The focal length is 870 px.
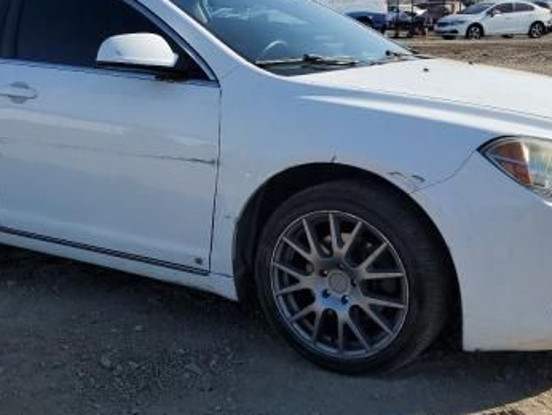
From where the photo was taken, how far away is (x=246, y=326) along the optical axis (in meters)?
3.96

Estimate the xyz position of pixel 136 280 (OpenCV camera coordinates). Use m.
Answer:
(-0.73, 0.38, 4.49)

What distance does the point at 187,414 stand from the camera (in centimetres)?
317

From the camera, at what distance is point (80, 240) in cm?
401

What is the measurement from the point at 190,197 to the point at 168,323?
0.67 meters

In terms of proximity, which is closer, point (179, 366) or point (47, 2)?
point (179, 366)

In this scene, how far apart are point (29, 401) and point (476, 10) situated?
116ft

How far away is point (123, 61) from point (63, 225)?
94 centimetres

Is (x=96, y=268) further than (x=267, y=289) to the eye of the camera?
Yes

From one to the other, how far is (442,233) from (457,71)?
48.7 inches

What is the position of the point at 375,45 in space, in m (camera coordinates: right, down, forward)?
(0.52, -0.85, 4.53)

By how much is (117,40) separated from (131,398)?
4.77ft

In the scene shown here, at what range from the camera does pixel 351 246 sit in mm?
3384

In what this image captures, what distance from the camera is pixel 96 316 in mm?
4010

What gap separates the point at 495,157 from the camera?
3.11 m

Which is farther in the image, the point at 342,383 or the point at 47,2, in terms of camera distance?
the point at 47,2

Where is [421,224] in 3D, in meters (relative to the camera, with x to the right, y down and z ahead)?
(0.54, 0.06, 3.25)

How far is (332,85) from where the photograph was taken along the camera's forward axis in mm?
3521

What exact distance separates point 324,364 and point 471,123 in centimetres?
110

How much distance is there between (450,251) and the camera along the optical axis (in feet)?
10.4

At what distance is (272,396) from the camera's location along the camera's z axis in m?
3.30
